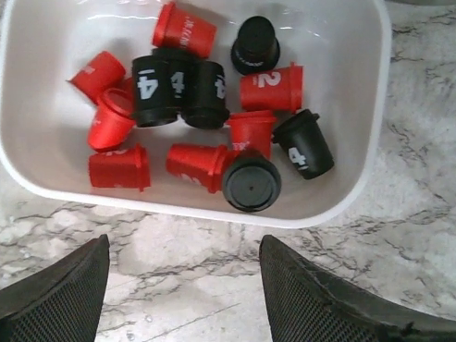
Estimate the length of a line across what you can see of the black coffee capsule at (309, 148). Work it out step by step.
Physical span ~ 4.5 cm
Edge pixels: (289, 119), (325, 172)
Span in the image = sqrt((325 - 289)**2 + (172 - 119)**2) = 64 px
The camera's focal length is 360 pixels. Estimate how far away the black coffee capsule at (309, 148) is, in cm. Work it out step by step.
Distance from the camera = focal length * physical span / span in the image = 360 * 4.5 / 64 = 25.3 cm
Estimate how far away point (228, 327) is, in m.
0.291
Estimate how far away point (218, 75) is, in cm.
26.0
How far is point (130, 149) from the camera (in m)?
0.267
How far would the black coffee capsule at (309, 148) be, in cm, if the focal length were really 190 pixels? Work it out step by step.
Distance from the camera = focal length * physical span / span in the image = 190 * 4.5 / 64 = 13.4 cm
